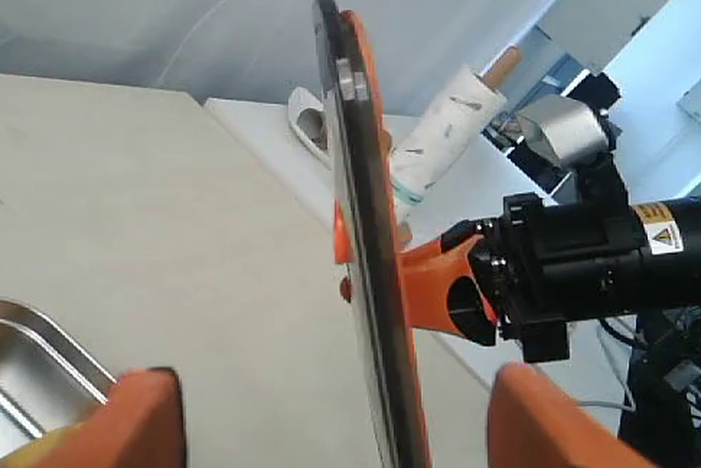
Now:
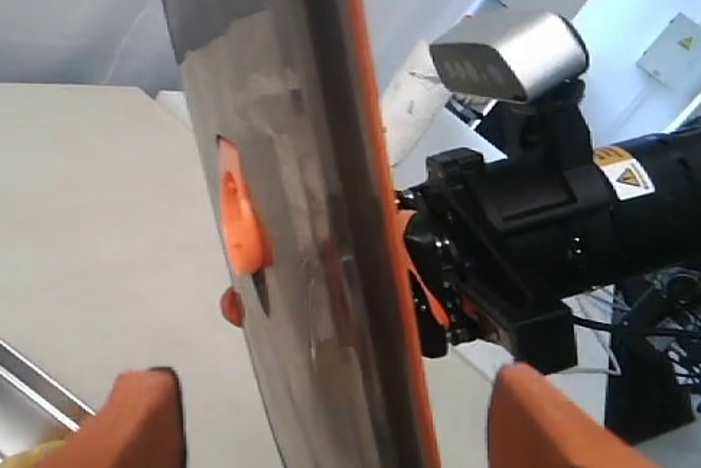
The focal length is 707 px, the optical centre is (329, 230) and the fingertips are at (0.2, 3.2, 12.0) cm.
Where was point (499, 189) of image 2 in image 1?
[548, 227]
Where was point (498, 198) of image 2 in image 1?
[545, 234]
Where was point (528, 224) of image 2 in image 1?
[565, 256]
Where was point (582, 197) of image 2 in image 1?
[612, 240]
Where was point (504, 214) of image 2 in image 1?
[547, 246]
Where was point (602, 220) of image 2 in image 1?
[633, 265]
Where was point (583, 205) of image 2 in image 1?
[612, 247]
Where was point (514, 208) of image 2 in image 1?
[556, 243]
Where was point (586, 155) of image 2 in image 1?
[622, 208]
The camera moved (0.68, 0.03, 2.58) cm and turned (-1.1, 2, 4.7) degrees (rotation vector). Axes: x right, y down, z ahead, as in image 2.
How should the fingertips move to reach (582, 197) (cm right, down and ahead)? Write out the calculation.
Match in image 1: (612, 240)
Lens distortion: small
With the camera's turn undone = (612, 240) rotated by (1.1, -2, -4.7) degrees = (583, 204)
Shift in y = 204 - 197 = 7 px, too small to triangulate
Depth by eye ≈ 31.4 cm
Right of the camera = (x - centre x) * depth / focal length = (582 - 329) * 31.4 / 707 = 11.2 cm
Down from the camera = (y - centre y) * depth / focal length = (197 - 230) * 31.4 / 707 = -1.5 cm
Offset = (right, down, depth) - fingertips = (11.2, -1.5, 31.4) - (0.2, 3.2, 12.0) = (11.0, -4.7, 19.4) cm
Between the fingers? no
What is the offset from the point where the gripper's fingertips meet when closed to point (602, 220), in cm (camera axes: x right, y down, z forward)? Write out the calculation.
Match in image 1: (633, 265)
Lens distortion: small
With the camera's turn undone = (633, 265) rotated by (1.1, -2, -4.7) degrees = (605, 227)
Shift in y = 227 - 220 = 7 px, too small to triangulate
Depth by eye ≈ 31.6 cm
Right of the camera = (x - centre x) * depth / focal length = (602 - 329) * 31.6 / 707 = 12.2 cm
Down from the camera = (y - centre y) * depth / focal length = (220 - 230) * 31.6 / 707 = -0.4 cm
Offset = (right, down, depth) - fingertips = (12.2, -0.4, 31.6) - (0.2, 3.2, 12.0) = (12.0, -3.6, 19.6) cm
Between the fingers? no
